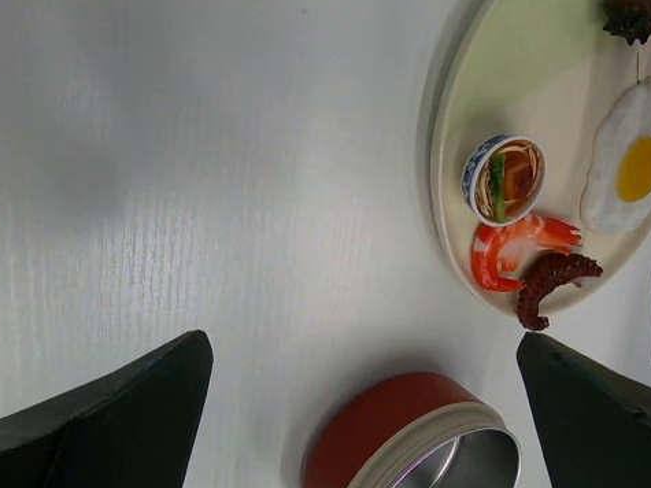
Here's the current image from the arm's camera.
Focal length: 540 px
Which way is the plate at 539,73, left or right of the gripper jaws? Answer in a sentence. Pretty sure it's right.
In 3D, how far are the fingertips from the small bowl at 477,162 (m)? Tell me briefly. approx 0.115 m
In the approach direction, what's the distance between the fingertips and the fried egg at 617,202 (m)? Tell me briefly. 0.158 m ahead.
So is the fried egg left of the fingers, or right of them? Tell me briefly. Right, that's it.
How far is it, along the gripper's heading, from the fingertips to the plate (m)? Tell me briefly. About 0.157 m.
